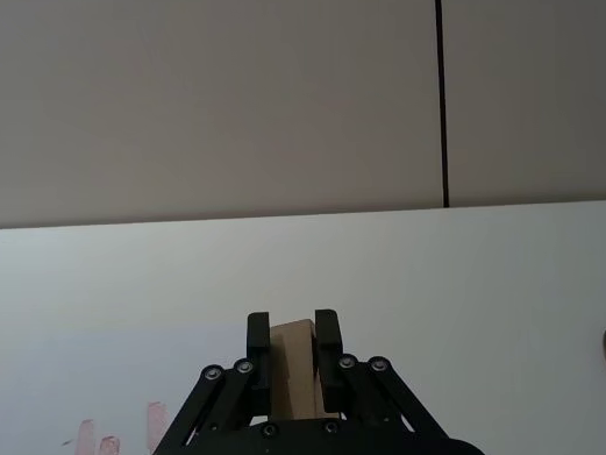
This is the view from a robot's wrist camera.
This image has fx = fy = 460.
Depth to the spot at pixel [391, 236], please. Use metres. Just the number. 0.428
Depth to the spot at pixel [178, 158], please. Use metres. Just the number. 0.482
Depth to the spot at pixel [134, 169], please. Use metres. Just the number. 0.499
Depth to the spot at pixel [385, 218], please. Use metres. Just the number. 0.448
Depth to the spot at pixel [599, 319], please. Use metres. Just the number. 0.330
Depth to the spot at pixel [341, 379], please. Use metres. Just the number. 0.145
